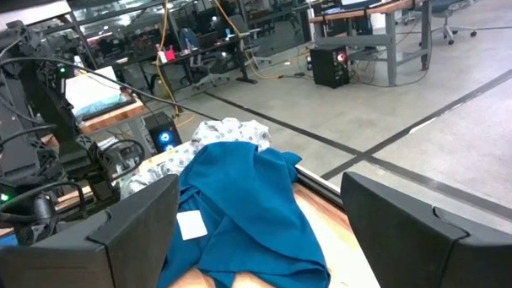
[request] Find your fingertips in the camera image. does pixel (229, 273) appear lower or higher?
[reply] lower
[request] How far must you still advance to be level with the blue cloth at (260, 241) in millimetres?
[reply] 254
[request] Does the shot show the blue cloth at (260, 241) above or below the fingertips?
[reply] below
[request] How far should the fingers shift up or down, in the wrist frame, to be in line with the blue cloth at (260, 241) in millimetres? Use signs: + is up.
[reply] -238
